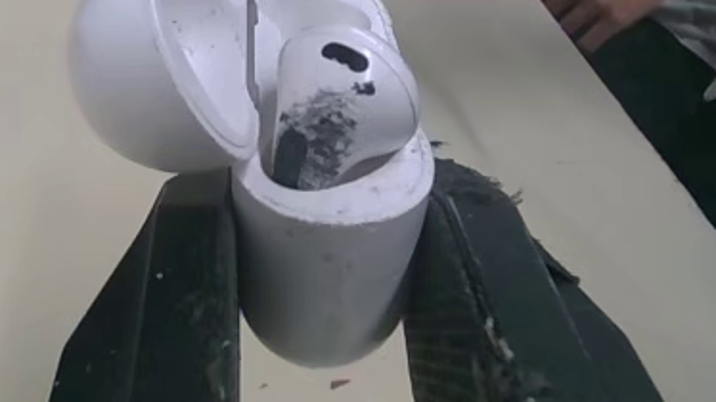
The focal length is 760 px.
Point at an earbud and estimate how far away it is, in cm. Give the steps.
Pixel: (345, 87)
Edge pixels: (345, 27), (345, 177)
Apparent size = 177 - 27 = 150 px
Physical size ≈ 1.5 cm
Depth = focal length * physical size / apparent size = 760 * 1.5 / 150 = 7.6 cm
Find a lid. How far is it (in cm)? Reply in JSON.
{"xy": [163, 27], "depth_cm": 6.9}
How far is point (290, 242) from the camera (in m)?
0.07
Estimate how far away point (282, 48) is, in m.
0.08
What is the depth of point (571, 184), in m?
0.33
